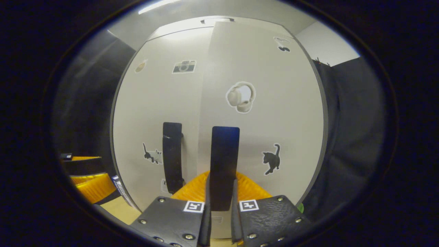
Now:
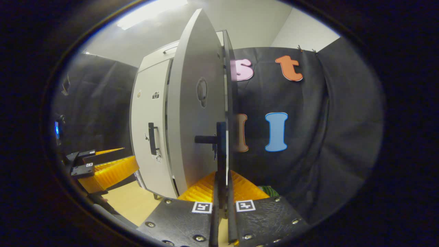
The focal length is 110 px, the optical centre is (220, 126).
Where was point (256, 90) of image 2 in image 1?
hidden
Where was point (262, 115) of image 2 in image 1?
hidden
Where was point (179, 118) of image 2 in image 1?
moved
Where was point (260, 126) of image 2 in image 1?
hidden
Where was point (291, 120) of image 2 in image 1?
hidden
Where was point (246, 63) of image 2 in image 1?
hidden
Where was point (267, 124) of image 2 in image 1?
hidden
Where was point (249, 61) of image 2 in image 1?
hidden
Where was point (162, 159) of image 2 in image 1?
hidden
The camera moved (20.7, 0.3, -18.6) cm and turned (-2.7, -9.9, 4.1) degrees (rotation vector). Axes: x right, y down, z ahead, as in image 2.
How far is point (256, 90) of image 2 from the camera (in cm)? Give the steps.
Same point in image 1: hidden, so can't triangulate
Estimated depth ≈ 65.0 cm
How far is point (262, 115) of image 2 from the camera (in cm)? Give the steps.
Same point in image 1: hidden, so can't triangulate
Estimated depth ≈ 64.4 cm
